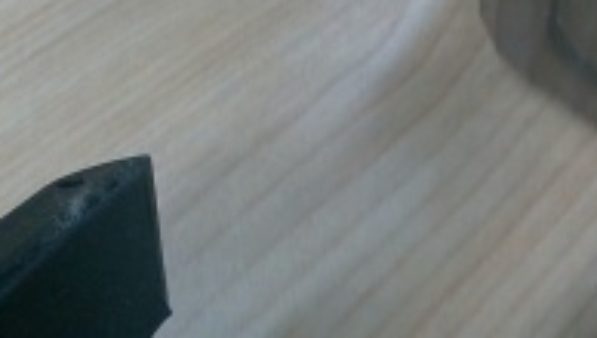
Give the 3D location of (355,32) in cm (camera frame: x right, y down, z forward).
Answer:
(1.3, -3.1, 15.1)

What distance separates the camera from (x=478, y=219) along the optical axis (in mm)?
129

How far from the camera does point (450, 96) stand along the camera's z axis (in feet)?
0.462

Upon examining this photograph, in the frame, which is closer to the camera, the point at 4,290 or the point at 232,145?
the point at 4,290

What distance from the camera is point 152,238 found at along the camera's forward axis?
89 mm

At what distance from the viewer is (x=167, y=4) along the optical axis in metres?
0.160

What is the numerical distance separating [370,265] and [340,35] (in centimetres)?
5.4

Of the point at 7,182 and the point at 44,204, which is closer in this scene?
the point at 44,204

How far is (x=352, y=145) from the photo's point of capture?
13.9cm

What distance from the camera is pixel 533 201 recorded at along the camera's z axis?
12.9cm

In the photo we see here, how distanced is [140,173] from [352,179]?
0.058 meters

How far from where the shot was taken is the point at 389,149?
0.138 m

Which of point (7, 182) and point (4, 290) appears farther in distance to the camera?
point (7, 182)

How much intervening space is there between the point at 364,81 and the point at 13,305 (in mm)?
94

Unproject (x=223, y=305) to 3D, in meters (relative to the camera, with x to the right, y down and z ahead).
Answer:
(-0.013, 0.026, 0.129)

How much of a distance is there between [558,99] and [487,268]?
0.041 metres

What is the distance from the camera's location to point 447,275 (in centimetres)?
12.5

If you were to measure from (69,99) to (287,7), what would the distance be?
5.1 cm

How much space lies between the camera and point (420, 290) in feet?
0.410

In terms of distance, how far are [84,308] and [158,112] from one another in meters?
0.077

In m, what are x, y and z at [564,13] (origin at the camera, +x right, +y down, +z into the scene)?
(0.061, -0.036, 0.146)
